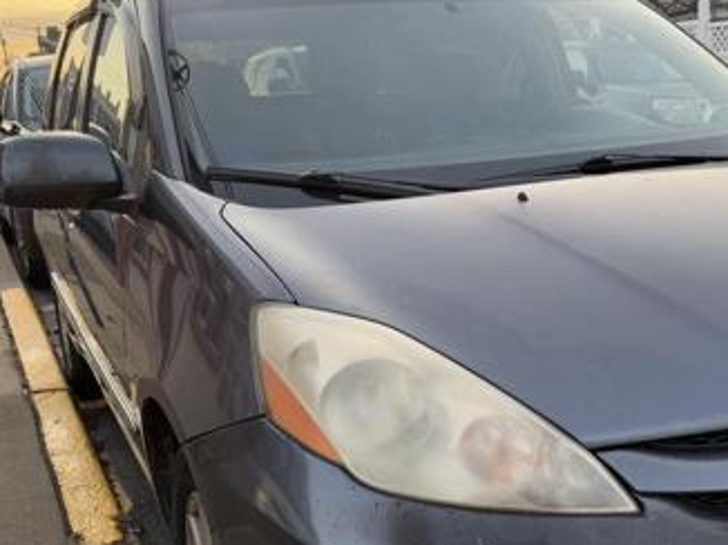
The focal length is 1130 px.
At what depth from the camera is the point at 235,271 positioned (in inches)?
86.3

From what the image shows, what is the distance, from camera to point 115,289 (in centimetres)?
332

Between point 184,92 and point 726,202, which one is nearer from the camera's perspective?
point 726,202

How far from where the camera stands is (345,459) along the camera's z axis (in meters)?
1.79

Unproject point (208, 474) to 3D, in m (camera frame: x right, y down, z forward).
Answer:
(-0.29, 0.38, 2.12)

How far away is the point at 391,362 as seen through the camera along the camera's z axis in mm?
1860

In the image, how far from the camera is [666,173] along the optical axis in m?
2.64

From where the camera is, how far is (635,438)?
1705mm

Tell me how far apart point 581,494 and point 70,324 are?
3930 mm

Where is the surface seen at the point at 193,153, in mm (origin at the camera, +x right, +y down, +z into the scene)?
(-391, -274, 2714)

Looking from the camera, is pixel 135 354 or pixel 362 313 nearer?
pixel 362 313

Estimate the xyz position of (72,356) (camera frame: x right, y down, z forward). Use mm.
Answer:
(-1376, 407, 5554)

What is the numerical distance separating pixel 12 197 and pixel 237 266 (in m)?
0.98

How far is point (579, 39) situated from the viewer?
3.44 m

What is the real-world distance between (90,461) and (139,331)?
1829 millimetres

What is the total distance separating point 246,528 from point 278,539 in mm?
115

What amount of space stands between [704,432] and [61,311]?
4425 mm

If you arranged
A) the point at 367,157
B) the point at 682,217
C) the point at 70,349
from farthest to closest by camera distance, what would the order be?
the point at 70,349 → the point at 367,157 → the point at 682,217

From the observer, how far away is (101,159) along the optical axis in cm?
296

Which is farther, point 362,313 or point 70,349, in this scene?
point 70,349

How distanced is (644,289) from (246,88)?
133cm

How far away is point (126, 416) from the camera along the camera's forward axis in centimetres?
342

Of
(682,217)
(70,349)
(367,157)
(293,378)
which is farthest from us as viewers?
(70,349)
